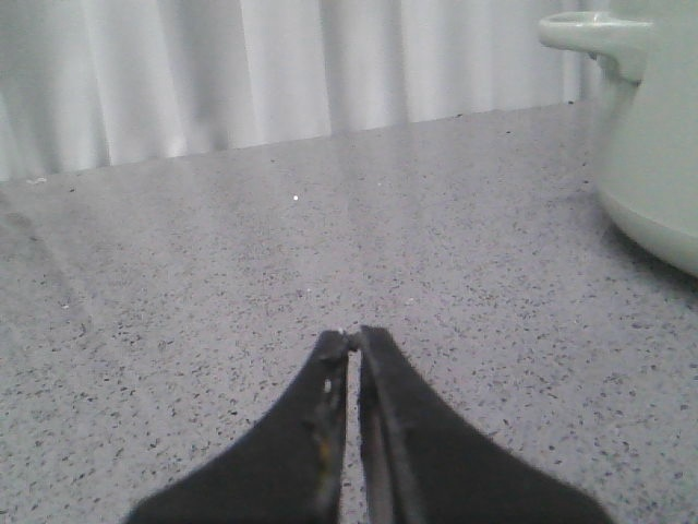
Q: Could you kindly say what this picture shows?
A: It shows a mostly empty speckled grey surface with a pale green, rounded object partly in view on the right and dark gripper tips at the bottom.
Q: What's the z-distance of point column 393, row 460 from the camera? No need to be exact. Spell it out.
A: seven centimetres
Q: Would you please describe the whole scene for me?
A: A grey speckled surface fills most of the view, with a pale, vertically ridged backdrop behind it. On the right, part of a pale green, rounded object with a protruding handle-like piece is visible. Dark, blurry gripper tips reach in from the bottom of the frame.
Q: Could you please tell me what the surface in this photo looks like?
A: It is a grey, speckled surface that resembles a stone countertop.
